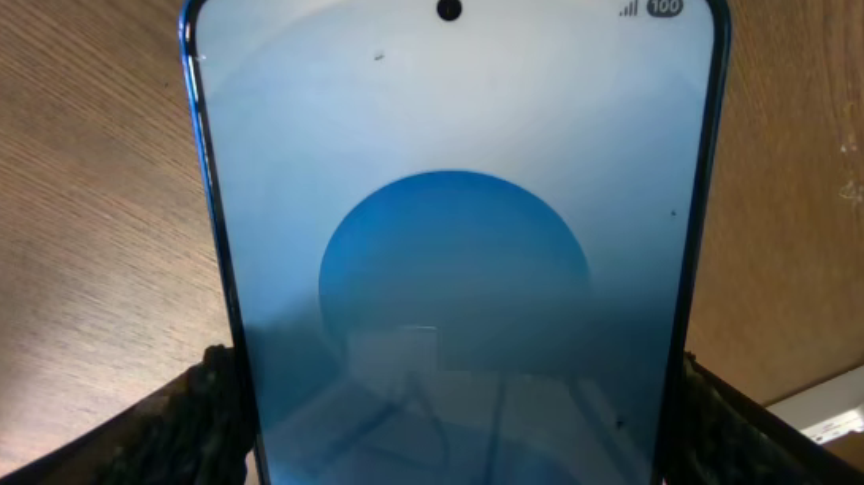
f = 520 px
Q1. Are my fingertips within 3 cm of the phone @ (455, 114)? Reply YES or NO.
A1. NO.

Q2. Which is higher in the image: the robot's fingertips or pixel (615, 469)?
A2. The robot's fingertips.

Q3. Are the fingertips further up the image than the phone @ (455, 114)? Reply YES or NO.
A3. NO.

